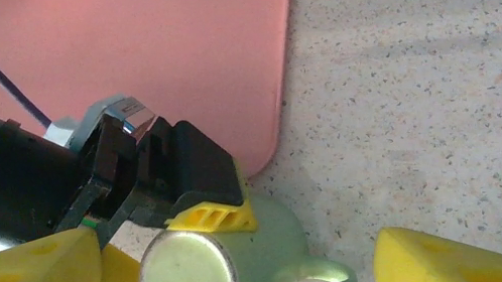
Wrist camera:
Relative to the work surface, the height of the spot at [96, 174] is 16.3 centimeters.
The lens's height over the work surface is 29.0 centimeters.
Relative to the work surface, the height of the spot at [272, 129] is 0.0 centimeters.
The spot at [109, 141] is 14.6 centimeters above the work surface.
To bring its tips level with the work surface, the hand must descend 19.9 centimeters.
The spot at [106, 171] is 15.8 centimeters above the work surface.
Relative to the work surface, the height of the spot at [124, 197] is 15.2 centimeters.
